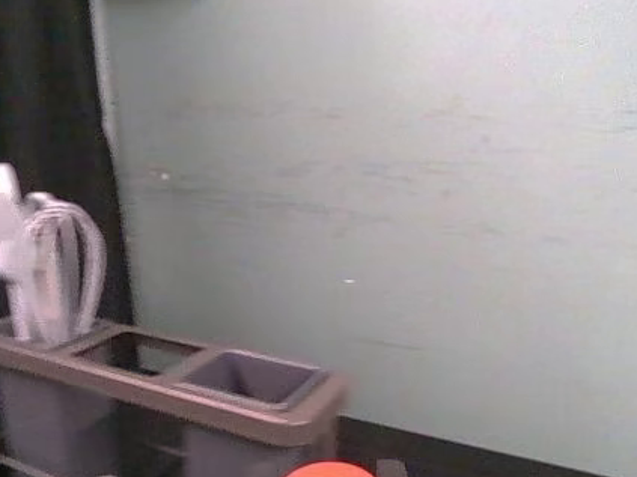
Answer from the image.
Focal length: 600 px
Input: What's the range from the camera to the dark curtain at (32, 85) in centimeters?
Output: 90.7 cm
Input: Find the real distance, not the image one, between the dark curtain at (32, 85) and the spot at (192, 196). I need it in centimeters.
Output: 29.9 cm
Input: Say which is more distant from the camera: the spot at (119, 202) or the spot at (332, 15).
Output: The spot at (119, 202)
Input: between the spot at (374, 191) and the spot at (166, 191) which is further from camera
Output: The spot at (166, 191)
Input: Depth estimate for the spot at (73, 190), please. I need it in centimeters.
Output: 97.4 cm
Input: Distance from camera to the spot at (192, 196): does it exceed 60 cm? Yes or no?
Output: Yes
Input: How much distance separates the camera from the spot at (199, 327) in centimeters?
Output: 102.8 cm
